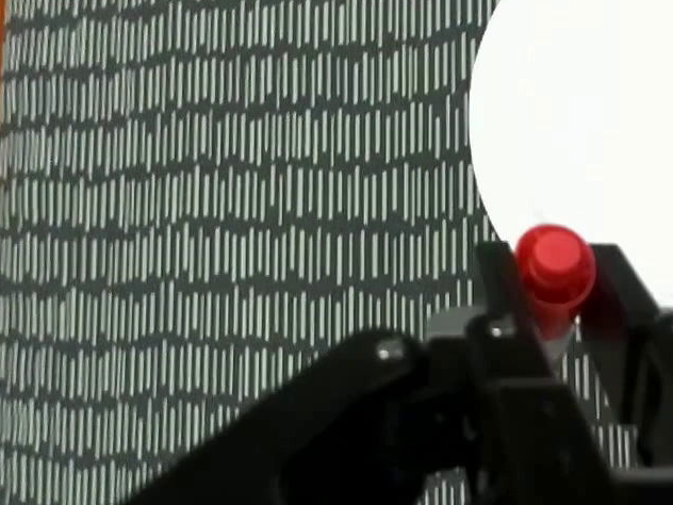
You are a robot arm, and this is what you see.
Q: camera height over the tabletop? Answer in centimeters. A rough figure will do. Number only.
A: 42
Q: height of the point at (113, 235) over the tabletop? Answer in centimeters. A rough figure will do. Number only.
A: 0
